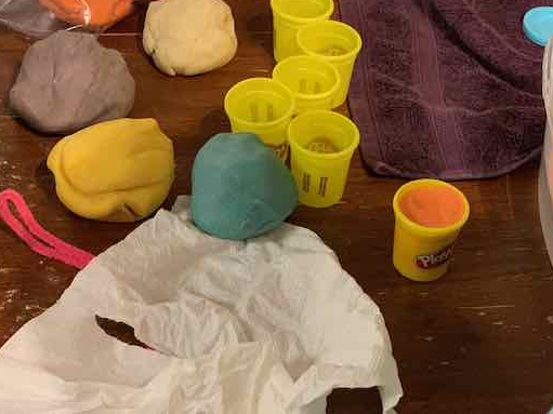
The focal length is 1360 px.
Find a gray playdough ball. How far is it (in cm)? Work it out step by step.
Position in the image: (71, 83)
Opposite edges: (11, 90), (133, 79)
Span in pixels = sqrt((133 - 11)^2 + (90 - 79)^2) = 122 px
Actual span ≈ 9.8 cm
Distance = focal length * actual span / span in pixels = 1360 * 9.8 / 122 = 109.2 cm
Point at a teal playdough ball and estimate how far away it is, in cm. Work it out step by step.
Position in the image: (240, 187)
Opposite edges: (202, 146), (275, 227)
Span in pixels = sqrt((275 - 202)^2 + (227 - 146)^2) = 109 px
Actual span ≈ 8.0 cm
Distance = focal length * actual span / span in pixels = 1360 * 8.0 / 109 = 99.8 cm
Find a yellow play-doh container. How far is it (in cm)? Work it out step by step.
Position in the image: (424, 239)
Opposite edges: (419, 280), (431, 179)
Span in pixels = sqrt((431 - 419)^2 + (280 - 179)^2) = 102 px
Actual span ≈ 7.4 cm
Distance = focal length * actual span / span in pixels = 1360 * 7.4 / 102 = 98.7 cm
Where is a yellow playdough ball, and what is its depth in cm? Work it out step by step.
Position in the image: (114, 170)
Opposite edges: (56, 179), (173, 159)
Span in pixels = sqrt((173 - 56)^2 + (179 - 159)^2) = 119 px
Actual span ≈ 8.9 cm
Distance = focal length * actual span / span in pixels = 1360 * 8.9 / 119 = 101.7 cm
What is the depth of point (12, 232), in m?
1.016
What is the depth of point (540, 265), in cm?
103.3
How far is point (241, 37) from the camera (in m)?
1.223
